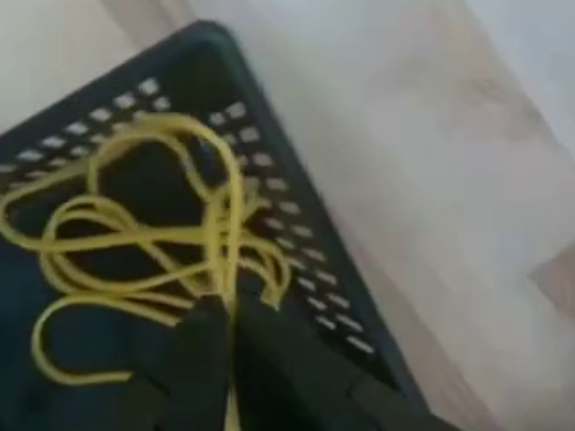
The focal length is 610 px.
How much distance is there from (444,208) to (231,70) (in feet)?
0.32

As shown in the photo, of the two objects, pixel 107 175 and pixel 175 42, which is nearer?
pixel 175 42

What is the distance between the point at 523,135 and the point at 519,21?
3.5cm

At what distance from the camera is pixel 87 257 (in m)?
0.19

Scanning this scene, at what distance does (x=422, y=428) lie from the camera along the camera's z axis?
0.07 m

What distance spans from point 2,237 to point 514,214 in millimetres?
164

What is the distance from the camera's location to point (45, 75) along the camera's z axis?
7.09 inches

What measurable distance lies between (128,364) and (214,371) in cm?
13.2

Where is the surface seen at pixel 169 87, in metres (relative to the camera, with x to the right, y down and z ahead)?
(-0.030, -0.033, 0.153)

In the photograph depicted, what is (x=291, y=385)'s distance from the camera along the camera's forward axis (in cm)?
7.4

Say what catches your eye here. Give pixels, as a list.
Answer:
- yellow rubber band [227, 274]

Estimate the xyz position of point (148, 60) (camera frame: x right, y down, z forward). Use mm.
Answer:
(-31, -35, 134)

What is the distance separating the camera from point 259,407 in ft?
0.29

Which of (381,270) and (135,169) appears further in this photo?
(381,270)

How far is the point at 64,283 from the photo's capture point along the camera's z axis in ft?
0.61

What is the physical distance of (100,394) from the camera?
7.72 inches

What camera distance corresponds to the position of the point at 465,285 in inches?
8.32

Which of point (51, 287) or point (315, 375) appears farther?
point (51, 287)
